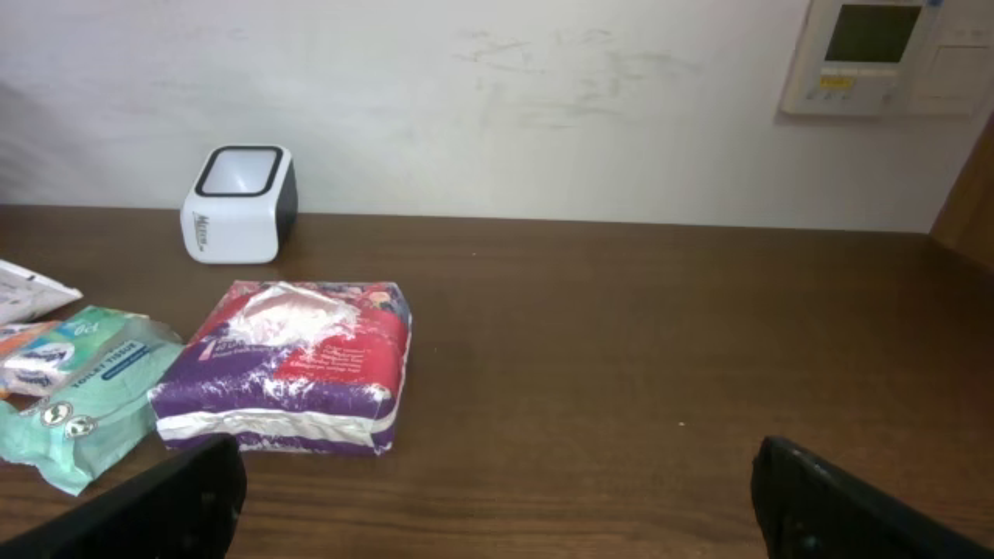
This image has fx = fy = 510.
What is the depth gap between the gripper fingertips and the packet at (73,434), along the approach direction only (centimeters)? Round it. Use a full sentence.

The forward distance from the fingertips along the tool axis to the packet at (73,434) is 13 cm.

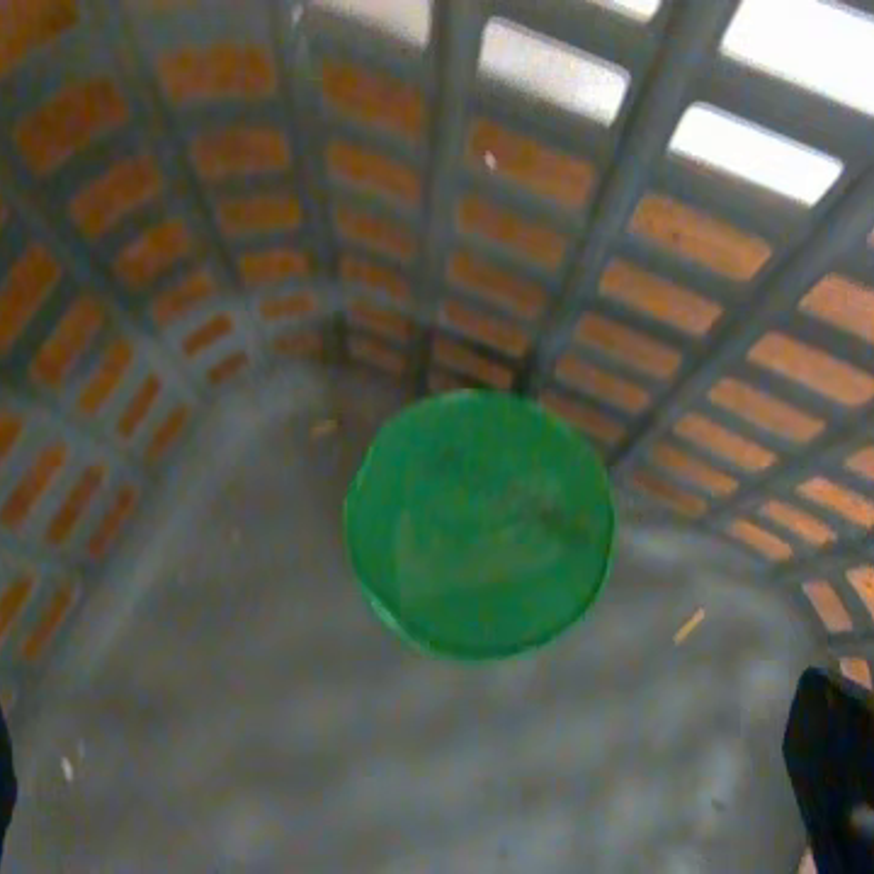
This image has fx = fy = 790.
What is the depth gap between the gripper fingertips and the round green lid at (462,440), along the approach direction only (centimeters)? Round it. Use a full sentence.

The forward distance from the fingertips along the tool axis to the round green lid at (462,440) is 12 cm.

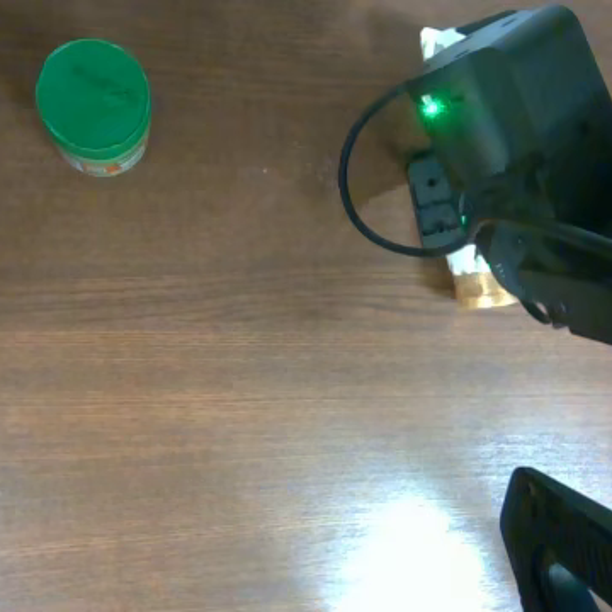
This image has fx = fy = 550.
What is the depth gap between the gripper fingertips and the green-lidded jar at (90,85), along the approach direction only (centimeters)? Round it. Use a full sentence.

The forward distance from the fingertips along the tool axis to the green-lidded jar at (90,85) is 28 cm.

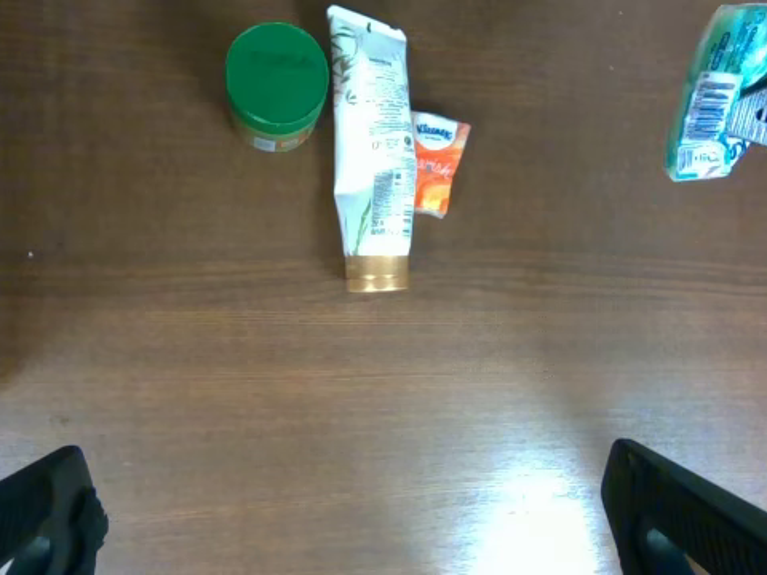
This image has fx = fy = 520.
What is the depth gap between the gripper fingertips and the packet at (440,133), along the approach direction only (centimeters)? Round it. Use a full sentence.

The forward distance from the fingertips along the tool axis to the packet at (440,133) is 35 cm.

